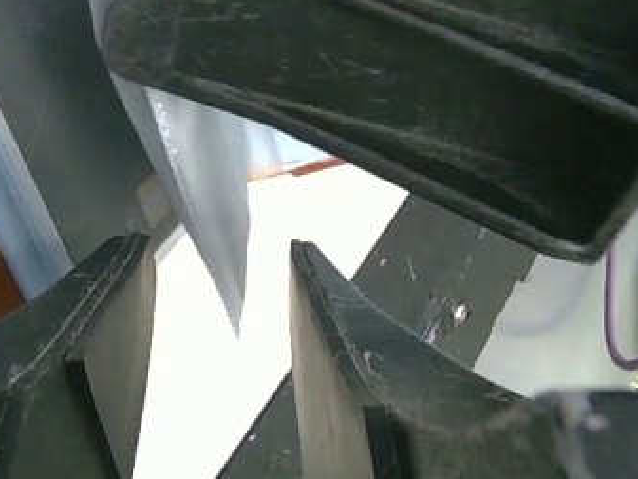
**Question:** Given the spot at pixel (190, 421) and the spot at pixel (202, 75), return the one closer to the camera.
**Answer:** the spot at pixel (202, 75)

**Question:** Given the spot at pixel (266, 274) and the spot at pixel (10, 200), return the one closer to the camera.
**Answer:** the spot at pixel (10, 200)

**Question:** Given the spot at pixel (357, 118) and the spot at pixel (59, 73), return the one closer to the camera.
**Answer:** the spot at pixel (357, 118)

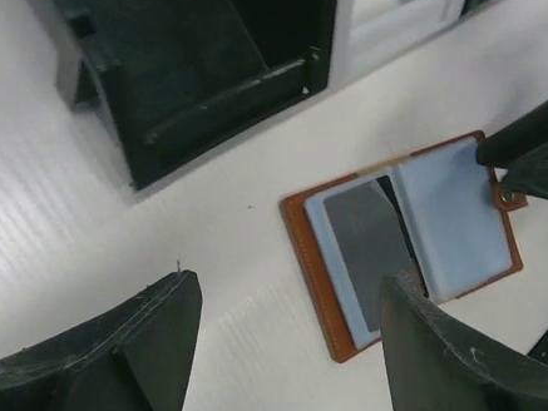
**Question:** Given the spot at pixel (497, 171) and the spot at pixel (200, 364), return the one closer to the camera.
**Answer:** the spot at pixel (200, 364)

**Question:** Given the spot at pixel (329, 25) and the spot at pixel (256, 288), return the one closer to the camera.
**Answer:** the spot at pixel (329, 25)

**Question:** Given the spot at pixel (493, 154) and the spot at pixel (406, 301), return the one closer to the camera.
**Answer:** the spot at pixel (406, 301)

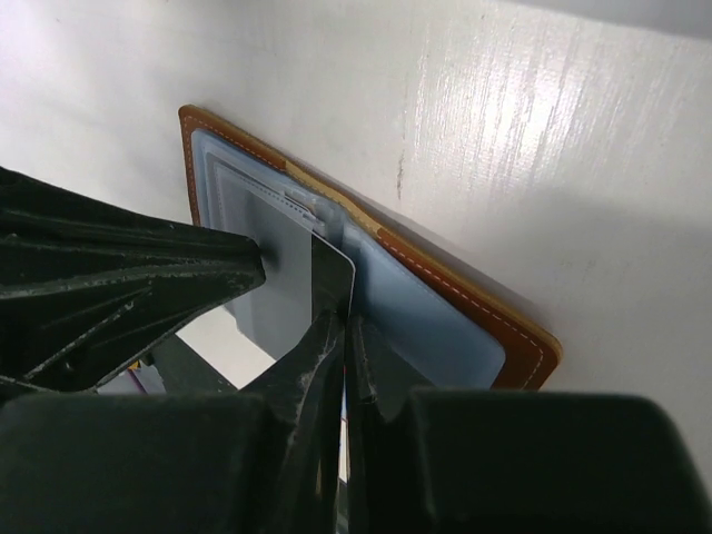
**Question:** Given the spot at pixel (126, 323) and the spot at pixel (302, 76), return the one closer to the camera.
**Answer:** the spot at pixel (302, 76)

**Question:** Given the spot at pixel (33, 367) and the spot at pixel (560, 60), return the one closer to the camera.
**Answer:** the spot at pixel (560, 60)

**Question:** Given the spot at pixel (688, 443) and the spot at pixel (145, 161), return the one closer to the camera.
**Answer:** the spot at pixel (688, 443)

